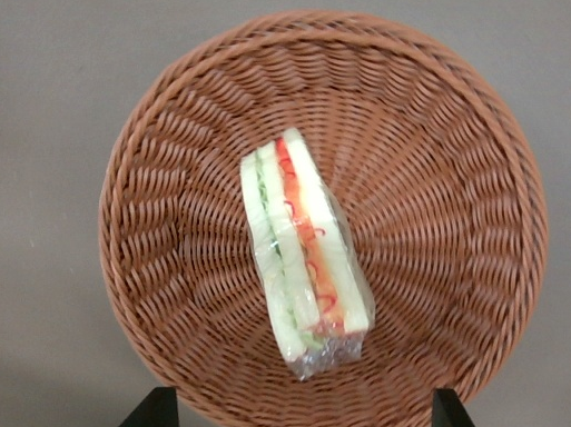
1. wrist view, how much up or down to line the jaws with the sandwich at (302, 252)?
4.2 centimeters up
2. wrist view, how much up or down to line the jaws with the basket at (448, 184)?
7.9 centimeters up
3. Looking at the gripper, is the basket at (448, 184) off to its left or its right?
Right
4. What's the horizontal offset of the sandwich at (302, 252) from the tool tip in this view?
0.8 centimeters to the left
